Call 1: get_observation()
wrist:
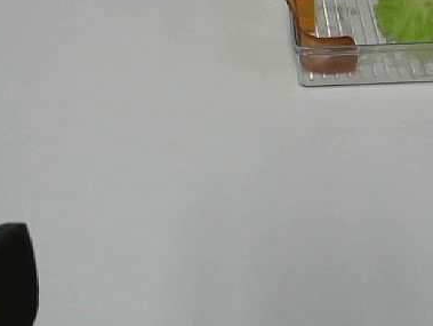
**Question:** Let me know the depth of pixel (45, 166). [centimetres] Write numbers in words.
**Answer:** Forty-four centimetres

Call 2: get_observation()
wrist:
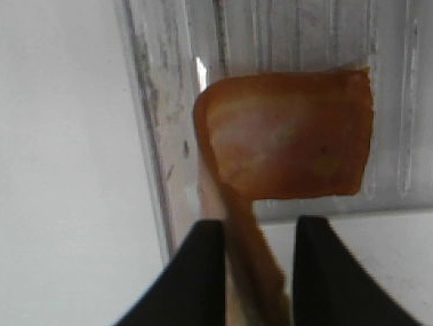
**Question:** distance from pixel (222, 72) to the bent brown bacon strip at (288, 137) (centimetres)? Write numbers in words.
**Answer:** Three centimetres

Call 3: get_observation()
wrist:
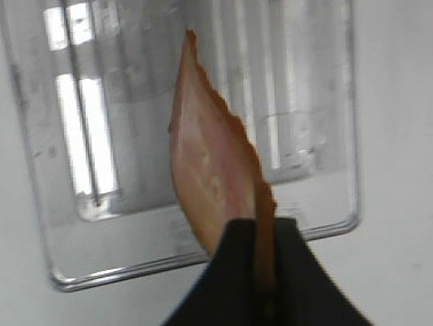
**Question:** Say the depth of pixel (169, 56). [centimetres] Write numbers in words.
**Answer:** Twenty-six centimetres

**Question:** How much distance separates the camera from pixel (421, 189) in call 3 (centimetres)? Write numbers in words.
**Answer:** Thirty centimetres

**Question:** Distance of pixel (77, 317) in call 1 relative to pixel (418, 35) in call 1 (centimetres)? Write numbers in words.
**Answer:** Thirty-five centimetres

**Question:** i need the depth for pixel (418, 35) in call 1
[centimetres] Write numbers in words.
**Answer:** Forty-seven centimetres

